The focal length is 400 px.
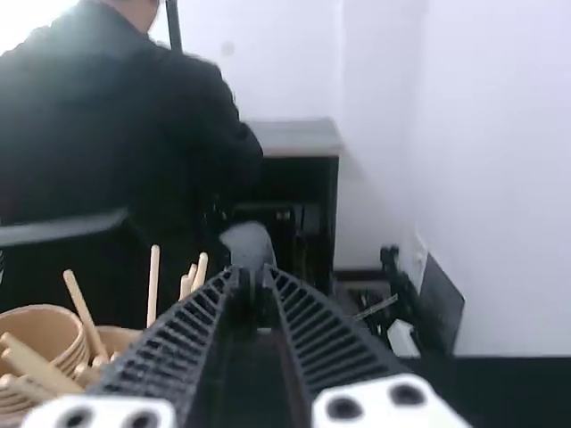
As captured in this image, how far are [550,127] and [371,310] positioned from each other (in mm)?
732

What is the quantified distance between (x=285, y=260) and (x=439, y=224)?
56.2 cm

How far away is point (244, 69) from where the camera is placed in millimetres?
1465

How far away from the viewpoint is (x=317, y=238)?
146.6 cm

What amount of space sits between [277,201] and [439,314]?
0.625 m

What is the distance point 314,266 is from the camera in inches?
58.42

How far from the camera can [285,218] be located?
55.89 inches

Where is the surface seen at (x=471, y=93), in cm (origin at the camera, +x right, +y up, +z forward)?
(45.2, 27.4, 96.3)

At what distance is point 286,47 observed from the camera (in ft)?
4.726

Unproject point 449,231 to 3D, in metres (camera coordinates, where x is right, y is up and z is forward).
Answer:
(0.440, -0.060, 1.059)

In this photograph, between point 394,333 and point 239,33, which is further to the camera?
point 239,33

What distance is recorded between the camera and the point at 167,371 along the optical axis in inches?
3.43

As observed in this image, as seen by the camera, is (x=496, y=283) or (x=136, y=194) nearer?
(x=136, y=194)

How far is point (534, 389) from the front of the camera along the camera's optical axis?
16.53 inches

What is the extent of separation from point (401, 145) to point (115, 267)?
115.5cm

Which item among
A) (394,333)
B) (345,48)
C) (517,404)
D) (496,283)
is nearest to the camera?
(517,404)

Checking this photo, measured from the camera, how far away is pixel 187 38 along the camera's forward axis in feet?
4.640

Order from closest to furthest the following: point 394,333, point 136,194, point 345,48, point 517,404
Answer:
1. point 517,404
2. point 136,194
3. point 394,333
4. point 345,48

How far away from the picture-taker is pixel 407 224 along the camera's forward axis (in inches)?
53.05

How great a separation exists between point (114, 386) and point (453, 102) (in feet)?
3.680

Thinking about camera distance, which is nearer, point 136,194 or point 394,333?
point 136,194

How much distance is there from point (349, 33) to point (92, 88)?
97.8cm

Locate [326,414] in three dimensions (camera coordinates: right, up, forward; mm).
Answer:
(8, -38, 75)
